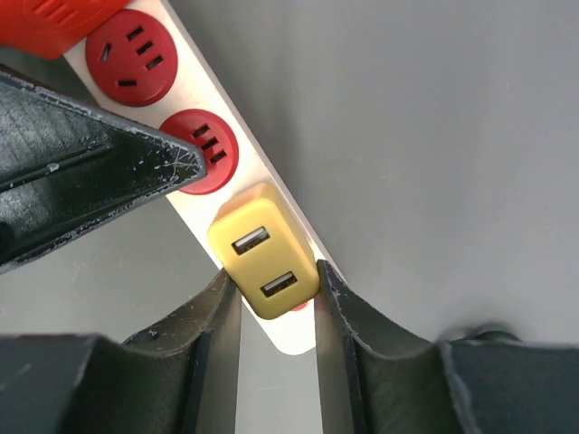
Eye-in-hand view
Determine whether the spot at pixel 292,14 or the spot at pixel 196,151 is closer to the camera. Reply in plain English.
The spot at pixel 196,151 sits closer.
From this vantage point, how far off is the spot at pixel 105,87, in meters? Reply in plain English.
The camera is 0.149 meters from the spot at pixel 105,87.
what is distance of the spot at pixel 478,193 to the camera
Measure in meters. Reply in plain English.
The camera is 0.196 meters from the spot at pixel 478,193.
